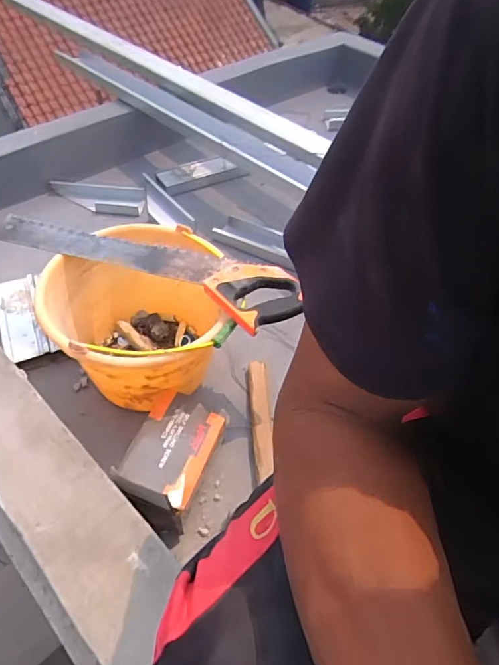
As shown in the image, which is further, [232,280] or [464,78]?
[232,280]

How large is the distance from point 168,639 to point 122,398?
1.775 ft

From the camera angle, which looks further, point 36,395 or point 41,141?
point 41,141

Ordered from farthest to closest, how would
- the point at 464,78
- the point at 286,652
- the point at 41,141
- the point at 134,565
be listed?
the point at 41,141 > the point at 134,565 > the point at 286,652 > the point at 464,78

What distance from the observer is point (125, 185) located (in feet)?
4.030

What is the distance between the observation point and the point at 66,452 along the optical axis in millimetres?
558

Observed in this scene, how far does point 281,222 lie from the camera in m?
1.185

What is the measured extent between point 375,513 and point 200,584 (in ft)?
0.456

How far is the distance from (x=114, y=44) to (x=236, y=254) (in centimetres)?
94.3

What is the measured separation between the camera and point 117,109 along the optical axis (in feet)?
4.229

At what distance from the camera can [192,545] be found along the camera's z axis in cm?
70.0

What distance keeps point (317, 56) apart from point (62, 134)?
92.9 centimetres

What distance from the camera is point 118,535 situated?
50.0cm

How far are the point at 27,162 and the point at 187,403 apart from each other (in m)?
0.857

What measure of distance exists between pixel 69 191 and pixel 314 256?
113.5cm

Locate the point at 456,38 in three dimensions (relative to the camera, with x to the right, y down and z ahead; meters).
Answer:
(0.075, -0.106, 0.170)

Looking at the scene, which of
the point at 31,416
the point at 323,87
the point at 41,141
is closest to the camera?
the point at 31,416

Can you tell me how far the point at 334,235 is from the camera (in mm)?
261

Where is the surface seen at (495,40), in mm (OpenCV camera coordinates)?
(82, -98, 158)

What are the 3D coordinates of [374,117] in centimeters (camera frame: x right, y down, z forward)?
(6.0, -10.3, 22.6)

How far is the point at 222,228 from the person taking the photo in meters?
1.159

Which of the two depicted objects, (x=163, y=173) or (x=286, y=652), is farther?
(x=163, y=173)

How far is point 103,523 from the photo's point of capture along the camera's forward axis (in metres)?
0.506
